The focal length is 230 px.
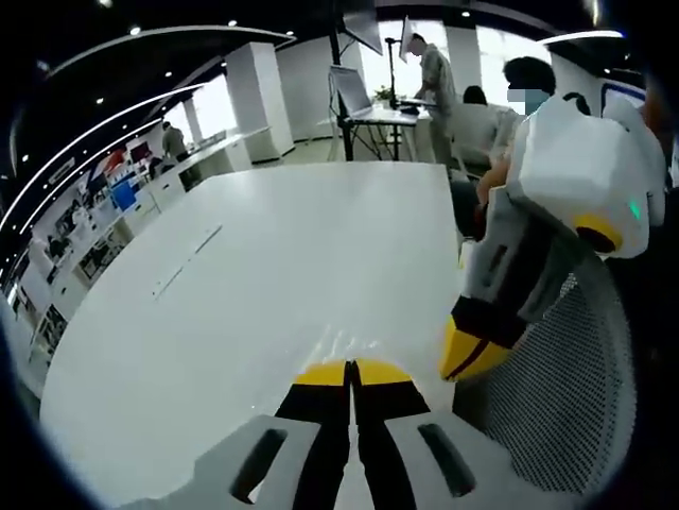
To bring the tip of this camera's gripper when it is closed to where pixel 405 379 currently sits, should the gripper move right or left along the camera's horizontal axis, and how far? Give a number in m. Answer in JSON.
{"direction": "right", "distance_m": 0.026}

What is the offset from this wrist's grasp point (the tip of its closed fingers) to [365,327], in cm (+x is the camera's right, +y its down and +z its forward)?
(2.7, 4.1, 15.2)

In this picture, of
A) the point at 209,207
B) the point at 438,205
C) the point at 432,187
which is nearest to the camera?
the point at 438,205

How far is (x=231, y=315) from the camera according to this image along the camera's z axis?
0.316 meters

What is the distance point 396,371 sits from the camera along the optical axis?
87 millimetres

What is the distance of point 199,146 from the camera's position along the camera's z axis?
3480 mm

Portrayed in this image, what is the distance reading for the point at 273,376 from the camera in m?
0.237

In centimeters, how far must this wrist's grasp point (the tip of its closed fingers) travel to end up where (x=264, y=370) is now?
18.1

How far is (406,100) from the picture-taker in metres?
1.346

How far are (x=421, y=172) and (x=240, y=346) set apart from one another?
0.638 meters

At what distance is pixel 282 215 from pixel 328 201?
119 millimetres

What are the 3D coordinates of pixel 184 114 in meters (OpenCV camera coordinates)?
(-4.372, -3.816, 3.954)

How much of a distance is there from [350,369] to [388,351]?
0.539 feet

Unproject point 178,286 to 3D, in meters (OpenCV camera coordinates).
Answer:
(-0.362, 0.065, 0.386)

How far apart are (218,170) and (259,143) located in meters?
1.413

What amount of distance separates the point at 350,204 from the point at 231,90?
4.733 metres

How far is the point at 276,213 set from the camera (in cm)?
54.6

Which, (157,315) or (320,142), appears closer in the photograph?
(157,315)

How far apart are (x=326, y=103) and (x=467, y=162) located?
3.615 m

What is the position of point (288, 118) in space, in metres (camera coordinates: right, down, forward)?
(-1.207, -2.847, 3.937)

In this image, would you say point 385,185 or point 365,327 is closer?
point 365,327

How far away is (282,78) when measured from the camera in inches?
140.84

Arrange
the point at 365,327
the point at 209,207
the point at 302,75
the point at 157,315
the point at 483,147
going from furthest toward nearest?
the point at 302,75, the point at 483,147, the point at 209,207, the point at 157,315, the point at 365,327

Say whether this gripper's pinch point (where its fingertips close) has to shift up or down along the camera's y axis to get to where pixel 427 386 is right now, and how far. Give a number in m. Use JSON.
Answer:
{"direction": "down", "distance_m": 0.091}

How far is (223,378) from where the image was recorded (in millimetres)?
234

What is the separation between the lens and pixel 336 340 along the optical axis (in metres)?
0.268

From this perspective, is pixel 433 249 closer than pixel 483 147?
Yes
